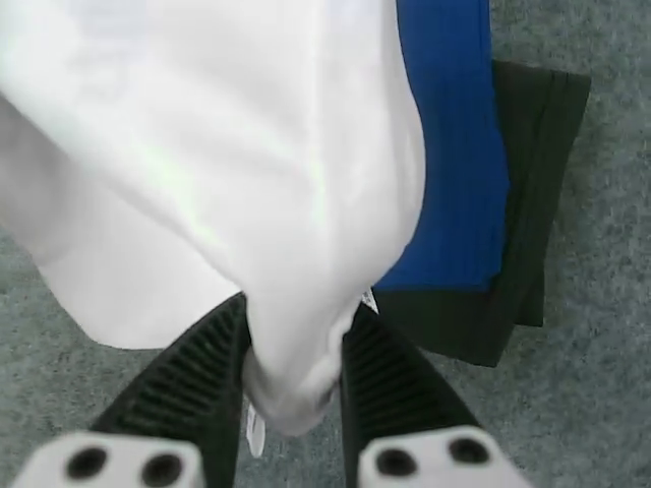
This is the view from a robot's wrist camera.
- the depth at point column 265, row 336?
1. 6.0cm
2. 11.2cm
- 2
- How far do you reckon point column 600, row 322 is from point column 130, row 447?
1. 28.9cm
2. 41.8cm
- 1
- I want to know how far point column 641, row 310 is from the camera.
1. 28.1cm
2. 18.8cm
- 1
